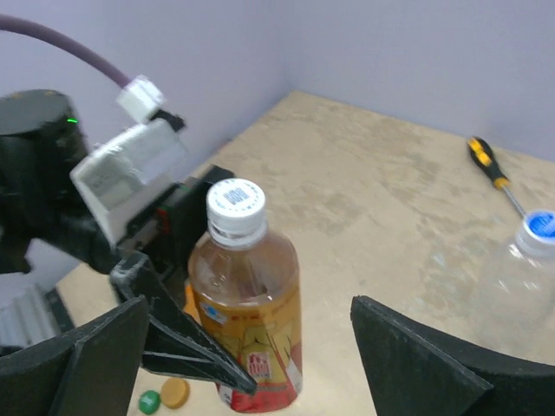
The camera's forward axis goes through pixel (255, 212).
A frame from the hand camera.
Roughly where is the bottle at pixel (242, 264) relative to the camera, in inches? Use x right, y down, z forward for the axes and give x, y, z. [-0.3, 1.1, 8.1]
